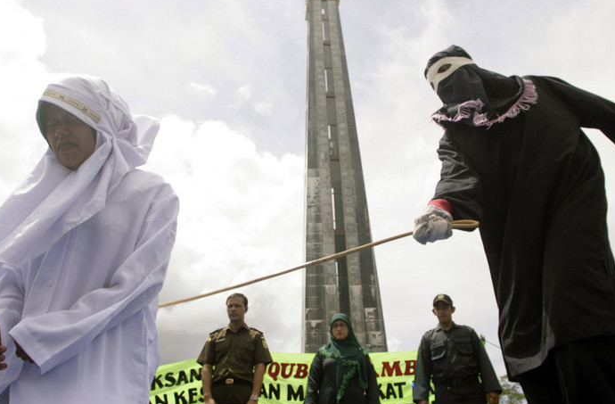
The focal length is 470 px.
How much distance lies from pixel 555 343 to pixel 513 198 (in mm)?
613

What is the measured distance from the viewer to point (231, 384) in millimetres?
4335

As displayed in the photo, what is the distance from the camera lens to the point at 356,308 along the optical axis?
1680cm

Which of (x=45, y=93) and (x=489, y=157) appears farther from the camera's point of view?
(x=489, y=157)

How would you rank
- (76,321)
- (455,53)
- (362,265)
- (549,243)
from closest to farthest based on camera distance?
(76,321), (549,243), (455,53), (362,265)

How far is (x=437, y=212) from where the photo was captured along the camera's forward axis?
1.92 meters

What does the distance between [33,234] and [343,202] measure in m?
17.6

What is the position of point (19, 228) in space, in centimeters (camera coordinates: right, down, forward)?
(-97, 9, 156)

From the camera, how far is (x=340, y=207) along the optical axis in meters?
19.0

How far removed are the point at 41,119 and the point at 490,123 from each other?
198 cm

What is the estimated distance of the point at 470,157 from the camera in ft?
7.16

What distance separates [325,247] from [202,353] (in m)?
13.4

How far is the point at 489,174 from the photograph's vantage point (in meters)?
2.14

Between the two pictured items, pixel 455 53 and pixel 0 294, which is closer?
pixel 0 294

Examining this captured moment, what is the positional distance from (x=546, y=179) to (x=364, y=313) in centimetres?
1534

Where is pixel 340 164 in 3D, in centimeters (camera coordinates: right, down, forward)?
(143, -160, 1980)

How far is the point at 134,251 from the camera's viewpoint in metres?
1.63

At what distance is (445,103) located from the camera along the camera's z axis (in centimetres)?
248

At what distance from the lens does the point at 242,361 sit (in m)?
4.47

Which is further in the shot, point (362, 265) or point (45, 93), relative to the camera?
point (362, 265)

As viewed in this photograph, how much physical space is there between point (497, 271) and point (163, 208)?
1.46 metres

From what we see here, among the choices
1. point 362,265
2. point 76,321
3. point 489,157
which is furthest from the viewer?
point 362,265

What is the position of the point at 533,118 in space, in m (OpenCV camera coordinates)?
(1.02, -0.38, 2.09)
